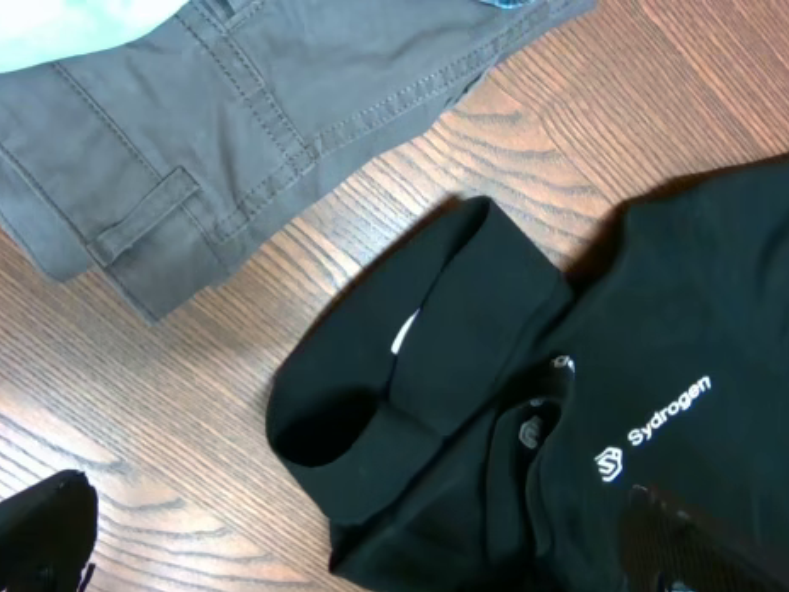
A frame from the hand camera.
Q1. If this photo were printed on thin paper and viewed from the printed side, on which side would the black garment at (730, 325) be: left or right?
A1. right

Q2. Which edge of the photo, right or left, is the black garment at (730, 325) farther from?
A2. left

